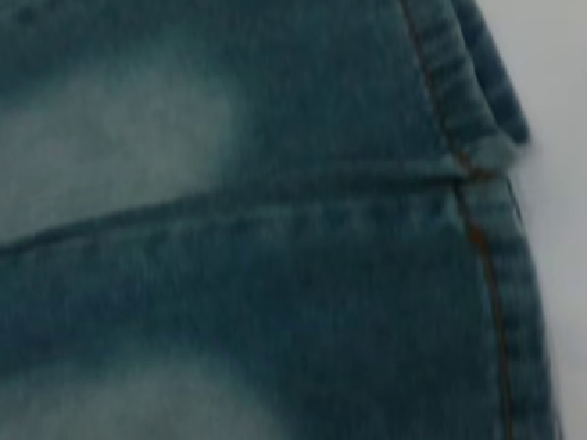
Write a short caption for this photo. A blurry close-up of faded blue denim with brown stitching on a pale surface.
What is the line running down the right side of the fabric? It is a line of brown stitching along the edge of the denim.
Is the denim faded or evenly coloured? Faded in patches
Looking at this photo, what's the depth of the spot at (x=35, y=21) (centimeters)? 38.2
